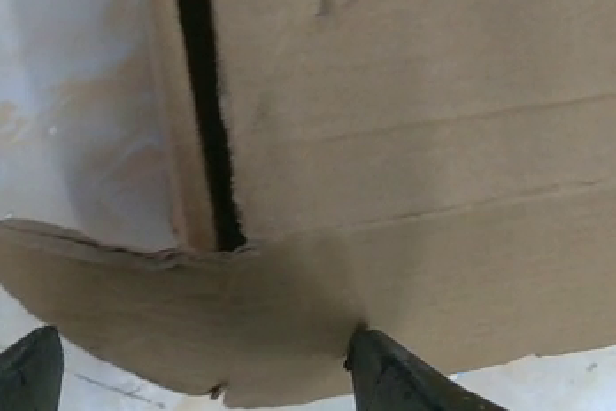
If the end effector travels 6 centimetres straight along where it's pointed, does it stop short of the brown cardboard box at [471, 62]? no
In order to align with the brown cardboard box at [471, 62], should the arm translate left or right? right
